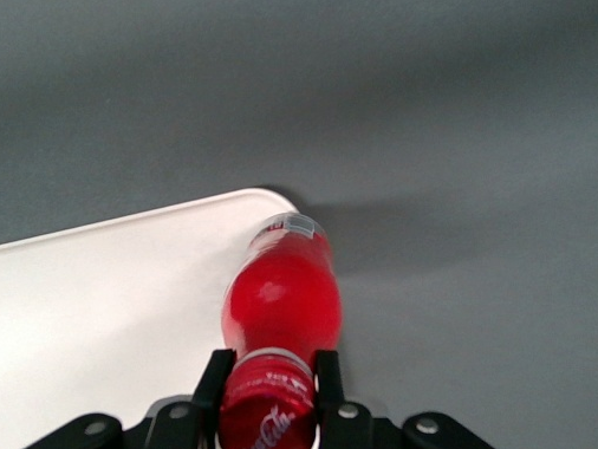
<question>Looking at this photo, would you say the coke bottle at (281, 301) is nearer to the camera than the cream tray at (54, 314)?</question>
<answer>Yes</answer>
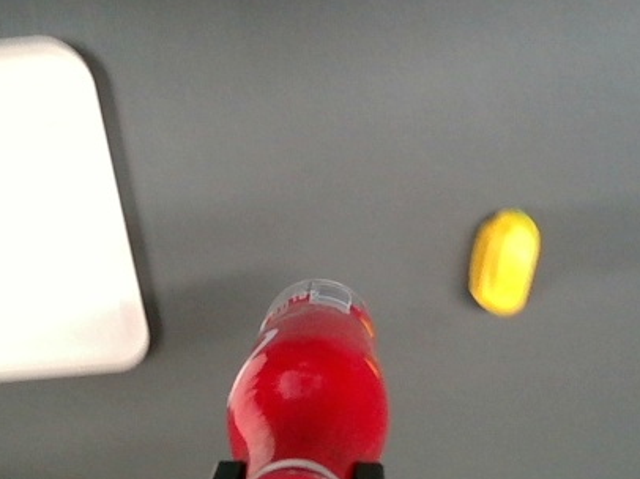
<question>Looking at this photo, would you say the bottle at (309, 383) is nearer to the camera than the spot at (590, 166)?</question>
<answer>Yes</answer>
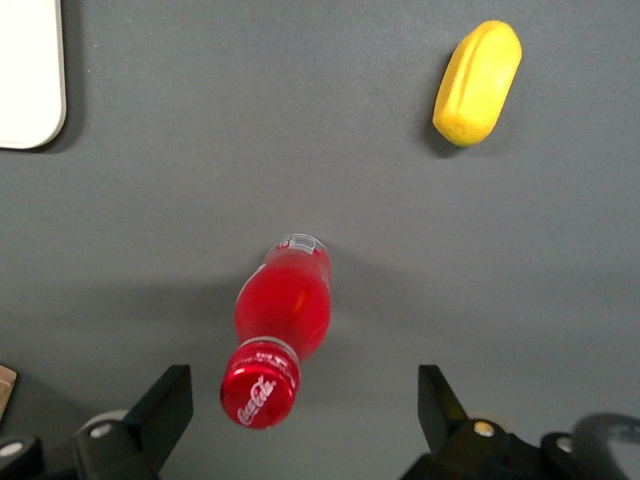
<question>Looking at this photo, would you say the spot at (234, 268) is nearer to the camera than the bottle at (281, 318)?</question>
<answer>No</answer>
